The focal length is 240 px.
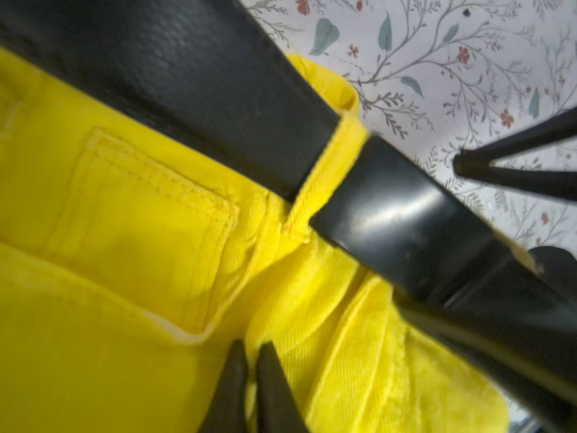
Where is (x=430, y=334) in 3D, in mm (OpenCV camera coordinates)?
(56, 44, 106)

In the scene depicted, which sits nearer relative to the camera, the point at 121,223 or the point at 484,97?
the point at 121,223

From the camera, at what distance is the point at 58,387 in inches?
2.52

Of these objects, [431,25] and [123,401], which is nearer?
[123,401]

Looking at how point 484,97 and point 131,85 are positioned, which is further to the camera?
point 484,97

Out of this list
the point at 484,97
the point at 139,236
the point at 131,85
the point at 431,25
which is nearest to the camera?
the point at 131,85

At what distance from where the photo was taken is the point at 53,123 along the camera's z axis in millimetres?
64

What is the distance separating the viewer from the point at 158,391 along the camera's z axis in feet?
0.260

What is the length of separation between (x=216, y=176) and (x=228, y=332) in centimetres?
5.6

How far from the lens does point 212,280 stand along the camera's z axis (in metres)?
0.089

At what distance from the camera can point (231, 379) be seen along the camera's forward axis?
0.069 m

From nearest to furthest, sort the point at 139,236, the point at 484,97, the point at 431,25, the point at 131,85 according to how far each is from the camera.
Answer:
the point at 131,85, the point at 139,236, the point at 431,25, the point at 484,97

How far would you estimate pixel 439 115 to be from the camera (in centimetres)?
23.2

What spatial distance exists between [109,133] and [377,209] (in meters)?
0.093

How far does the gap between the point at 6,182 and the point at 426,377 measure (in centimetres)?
15.8

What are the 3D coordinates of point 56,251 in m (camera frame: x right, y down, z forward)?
(-0.071, 0.010, 0.065)

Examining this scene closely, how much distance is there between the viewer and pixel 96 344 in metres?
0.071

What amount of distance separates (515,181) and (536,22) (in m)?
0.269

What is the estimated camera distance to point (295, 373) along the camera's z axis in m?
0.096

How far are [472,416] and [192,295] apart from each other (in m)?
0.107

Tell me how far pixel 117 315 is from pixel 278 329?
0.057 m

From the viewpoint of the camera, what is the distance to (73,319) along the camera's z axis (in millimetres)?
68

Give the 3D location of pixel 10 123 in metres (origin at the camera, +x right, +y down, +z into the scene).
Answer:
(-0.080, -0.025, 0.059)
